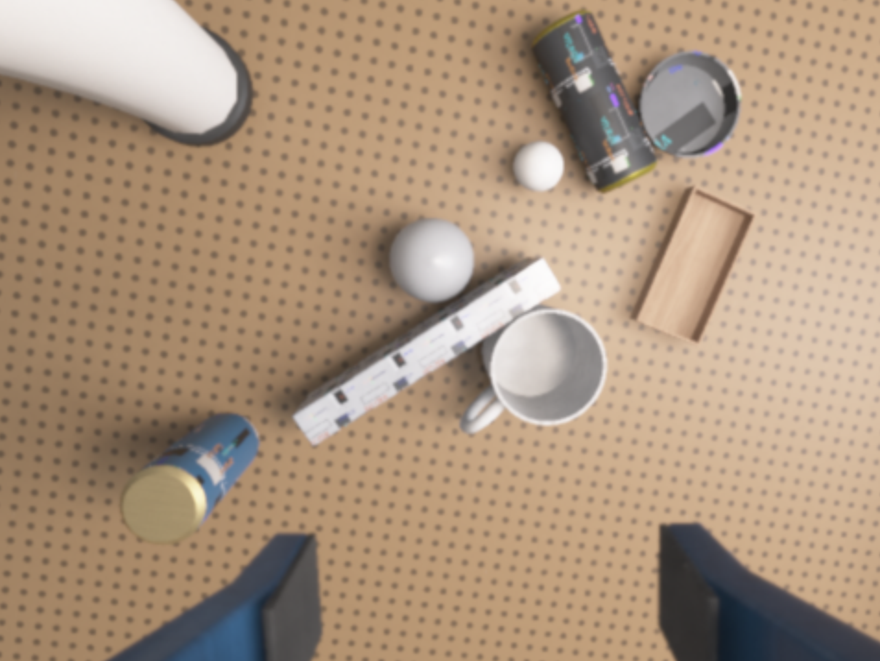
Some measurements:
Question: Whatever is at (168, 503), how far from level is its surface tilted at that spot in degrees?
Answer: 0

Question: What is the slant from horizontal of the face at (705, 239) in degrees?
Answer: 0

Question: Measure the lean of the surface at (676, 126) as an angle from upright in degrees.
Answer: 90

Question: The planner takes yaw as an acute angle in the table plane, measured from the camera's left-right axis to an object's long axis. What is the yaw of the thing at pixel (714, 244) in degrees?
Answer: 68

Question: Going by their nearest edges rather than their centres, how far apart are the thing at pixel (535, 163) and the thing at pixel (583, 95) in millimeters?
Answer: 15

